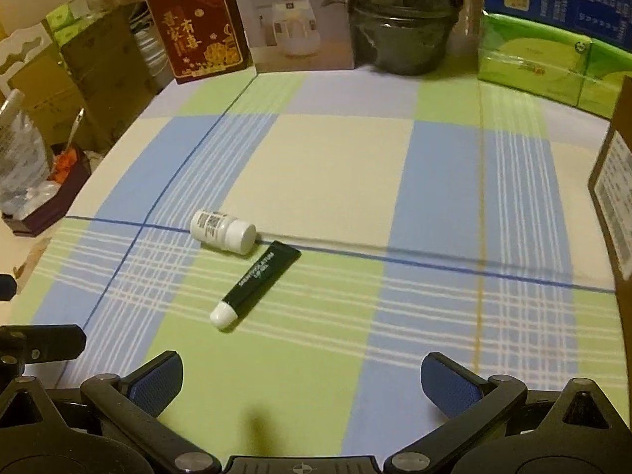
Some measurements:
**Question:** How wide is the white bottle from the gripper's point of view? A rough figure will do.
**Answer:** 26 mm

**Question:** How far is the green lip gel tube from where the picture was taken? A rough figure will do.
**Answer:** 270 mm

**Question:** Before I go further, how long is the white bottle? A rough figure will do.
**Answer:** 53 mm

